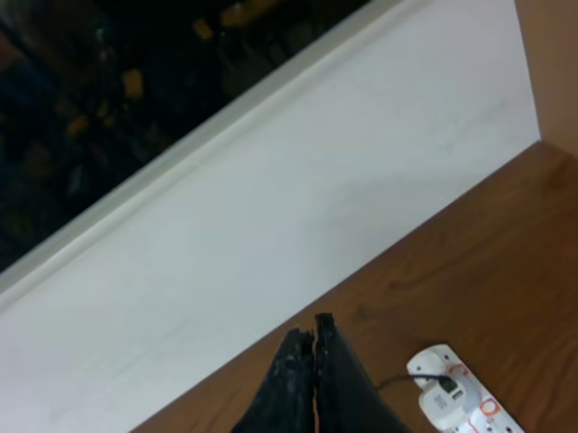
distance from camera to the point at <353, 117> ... 22.3 inches
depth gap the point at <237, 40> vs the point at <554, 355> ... 9.6 inches
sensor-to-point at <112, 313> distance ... 23.7 inches
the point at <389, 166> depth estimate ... 24.9 inches
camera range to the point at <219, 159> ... 21.0 inches
